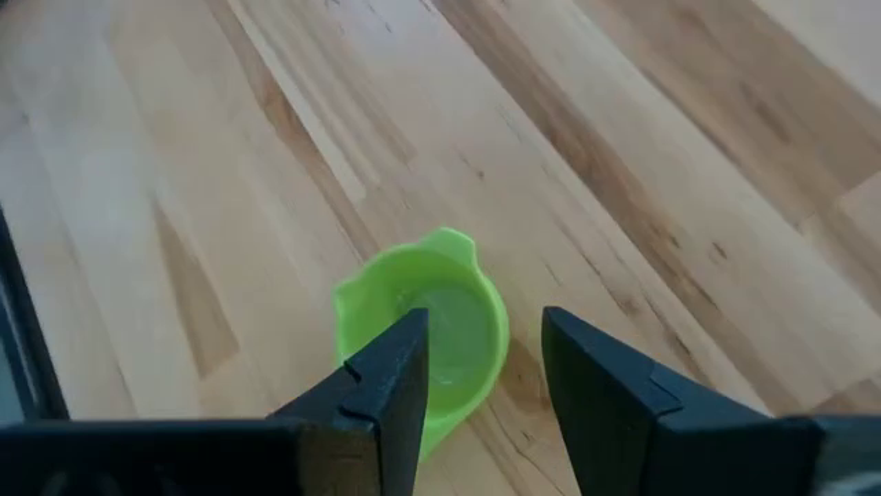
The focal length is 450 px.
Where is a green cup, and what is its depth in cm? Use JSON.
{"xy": [423, 274], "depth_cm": 18.1}
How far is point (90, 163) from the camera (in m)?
0.290
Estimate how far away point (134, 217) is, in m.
0.270
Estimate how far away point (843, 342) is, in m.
0.145
